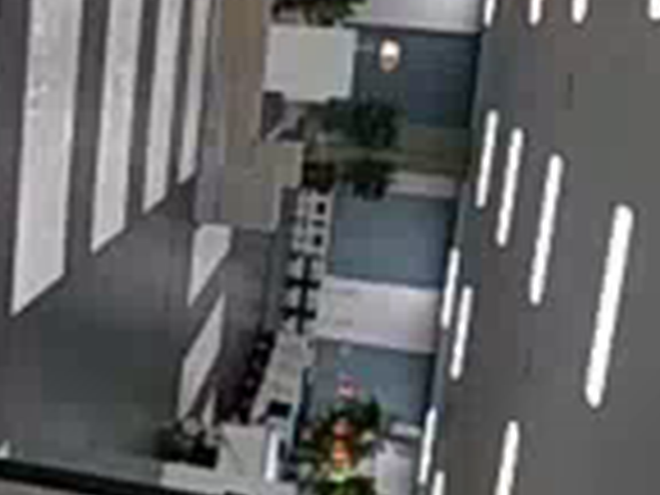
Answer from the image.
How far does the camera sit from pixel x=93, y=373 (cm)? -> Around 444.6 cm.
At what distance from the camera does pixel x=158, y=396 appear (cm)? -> Roughly 630.7 cm from the viewpoint.
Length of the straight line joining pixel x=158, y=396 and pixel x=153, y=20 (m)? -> Approximately 2.644 m.
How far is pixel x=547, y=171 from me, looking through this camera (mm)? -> 9071 mm, roughly.
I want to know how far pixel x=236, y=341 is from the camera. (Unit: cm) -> Estimated at 1058.1 cm.
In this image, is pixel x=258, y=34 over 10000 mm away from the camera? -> No.
